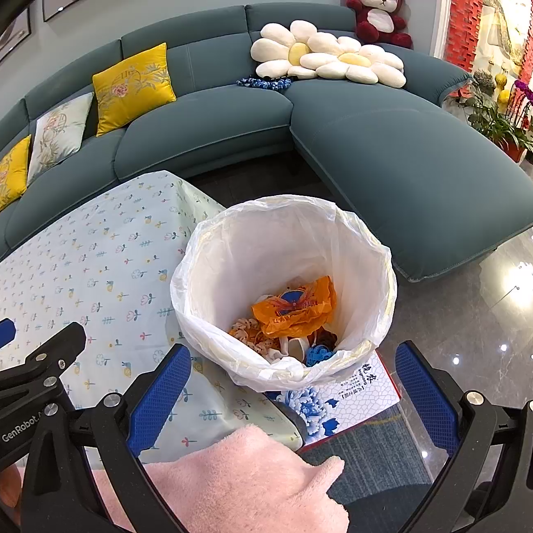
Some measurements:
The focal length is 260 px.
Give me the depth of the orange wrapper at [295, 313]. Use millimeters.
421
width of the orange wrapper at [295, 313]? Use millimeters.
86
Farther one, the pink cloth at [247, 484] or the white bag at [243, 254]?
white bag
I'm curious how long the orange wrapper at [295, 313] is. Use millimeters.
131
